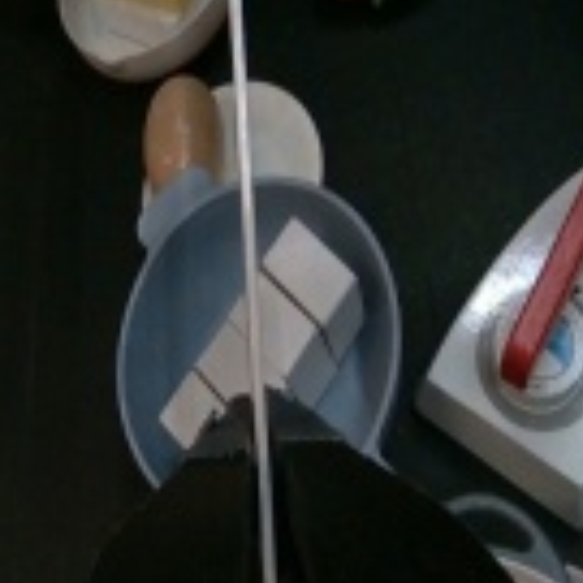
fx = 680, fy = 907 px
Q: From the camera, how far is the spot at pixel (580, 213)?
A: Around 27.7 centimeters
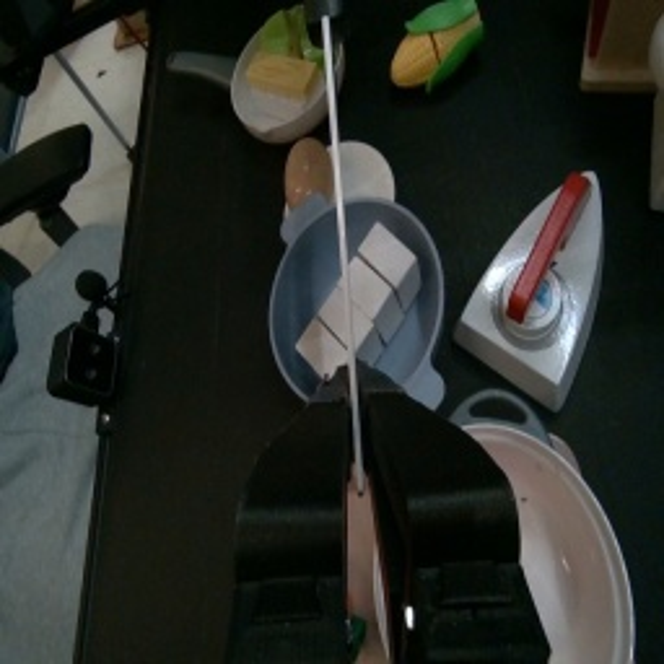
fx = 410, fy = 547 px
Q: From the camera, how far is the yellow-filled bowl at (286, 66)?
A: Around 41.7 centimeters
